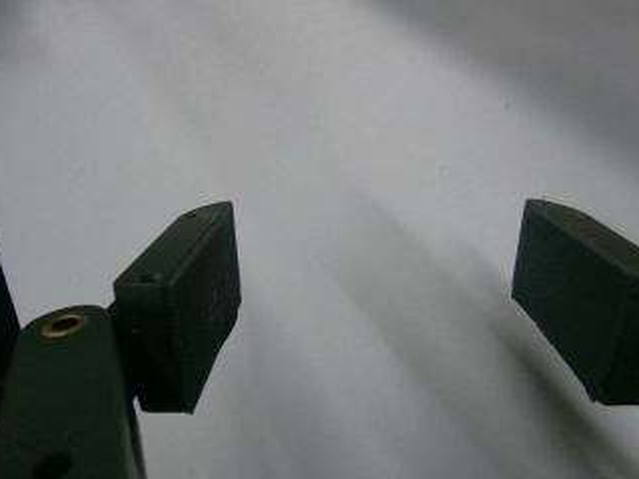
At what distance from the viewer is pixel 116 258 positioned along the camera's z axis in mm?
175

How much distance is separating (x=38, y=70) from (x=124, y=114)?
0.092m

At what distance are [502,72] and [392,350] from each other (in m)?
0.103

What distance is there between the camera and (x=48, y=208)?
203 mm

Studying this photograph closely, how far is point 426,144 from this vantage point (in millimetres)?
146

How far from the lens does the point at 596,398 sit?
7.3 cm

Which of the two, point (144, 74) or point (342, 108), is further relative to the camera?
point (144, 74)

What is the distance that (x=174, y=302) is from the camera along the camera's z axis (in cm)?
7.0

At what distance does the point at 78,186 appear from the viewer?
20.3 centimetres

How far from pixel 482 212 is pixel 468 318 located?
33 mm

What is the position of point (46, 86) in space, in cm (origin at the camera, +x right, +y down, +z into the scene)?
(-15.1, -8.5, 25.1)

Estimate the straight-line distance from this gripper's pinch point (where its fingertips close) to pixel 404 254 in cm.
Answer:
2.2

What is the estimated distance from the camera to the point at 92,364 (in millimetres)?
62

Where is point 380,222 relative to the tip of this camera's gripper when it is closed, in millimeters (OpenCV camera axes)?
(4, -12, 28)

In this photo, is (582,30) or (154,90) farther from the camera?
(154,90)

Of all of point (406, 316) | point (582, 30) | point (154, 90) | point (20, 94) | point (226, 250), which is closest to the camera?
point (226, 250)

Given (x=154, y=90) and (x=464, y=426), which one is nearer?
(x=464, y=426)

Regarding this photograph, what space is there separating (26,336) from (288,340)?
0.075 meters

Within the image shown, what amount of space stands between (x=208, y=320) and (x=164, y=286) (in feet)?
0.059

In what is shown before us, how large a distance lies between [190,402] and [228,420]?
0.194 feet

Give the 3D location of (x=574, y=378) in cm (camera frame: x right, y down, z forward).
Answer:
(6.2, 3.4, 10.2)

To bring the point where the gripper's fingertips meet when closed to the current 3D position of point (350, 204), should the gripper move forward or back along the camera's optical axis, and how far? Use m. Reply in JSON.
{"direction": "forward", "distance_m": 0.035}

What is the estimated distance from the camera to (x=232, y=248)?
0.100 m

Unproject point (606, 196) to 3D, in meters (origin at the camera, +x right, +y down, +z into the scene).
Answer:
(0.081, -0.012, 0.117)

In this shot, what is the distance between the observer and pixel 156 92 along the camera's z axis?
0.699 feet

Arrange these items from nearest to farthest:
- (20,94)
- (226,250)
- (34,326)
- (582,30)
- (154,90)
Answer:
(34,326) → (226,250) → (582,30) → (154,90) → (20,94)

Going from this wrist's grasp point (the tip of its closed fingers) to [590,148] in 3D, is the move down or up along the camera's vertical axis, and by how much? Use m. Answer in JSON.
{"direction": "up", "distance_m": 0.034}
